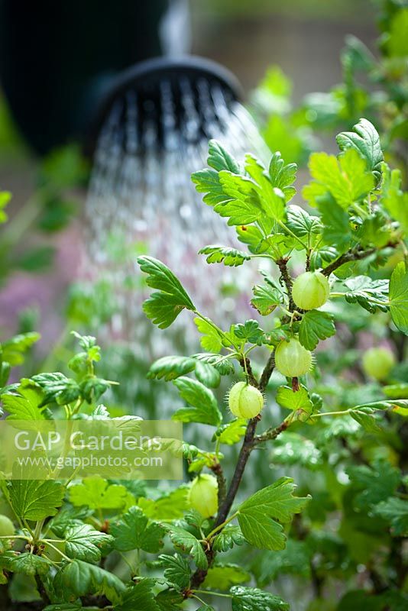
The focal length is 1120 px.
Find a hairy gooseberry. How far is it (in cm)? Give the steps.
Position in the image: (204, 495)
Opposite edges: (202, 473), (206, 517)
Apparent size = sqrt((206 - 202)^2 + (517 - 473)^2) = 44 px
Physical size ≈ 2.2 cm
Distance = focal length * physical size / apparent size = 1120 * 2.2 / 44 = 56.0 cm
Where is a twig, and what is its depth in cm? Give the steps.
Position in the image: (238, 469)
Opposite edges: (197, 586), (286, 269)
Apparent size = sqrt((286 - 197)^2 + (586 - 269)^2) = 329 px
Physical size ≈ 16.0 cm
Distance = focal length * physical size / apparent size = 1120 * 16.0 / 329 = 54.5 cm
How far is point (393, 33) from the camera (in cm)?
82.9
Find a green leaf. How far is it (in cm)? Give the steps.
Position in the image: (269, 514)
Opposite edges: (250, 543), (292, 480)
Apparent size = sqrt((292 - 250)^2 + (543 - 480)^2) = 76 px
Physical size ≈ 3.5 cm
Distance = focal length * physical size / apparent size = 1120 * 3.5 / 76 = 51.6 cm
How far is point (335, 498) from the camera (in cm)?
74.8
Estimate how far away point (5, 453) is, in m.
0.563
